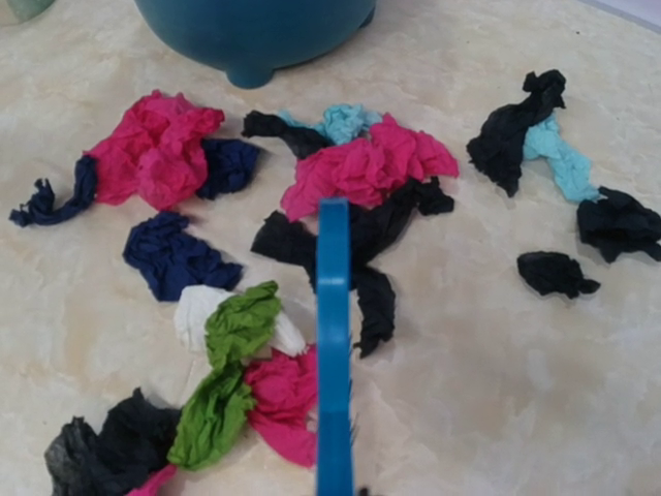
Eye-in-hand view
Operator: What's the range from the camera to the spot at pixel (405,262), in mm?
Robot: 321 millimeters, roughly.
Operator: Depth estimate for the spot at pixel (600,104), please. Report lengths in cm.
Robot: Approximately 38.6 centimeters.
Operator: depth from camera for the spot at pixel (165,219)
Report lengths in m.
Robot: 0.323 meters from the camera.
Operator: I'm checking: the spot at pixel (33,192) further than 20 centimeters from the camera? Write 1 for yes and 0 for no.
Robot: 1
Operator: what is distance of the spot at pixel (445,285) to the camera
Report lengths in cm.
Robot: Roughly 31.2 centimeters.
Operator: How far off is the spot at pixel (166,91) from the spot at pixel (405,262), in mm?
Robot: Somewhere around 234 millimeters.
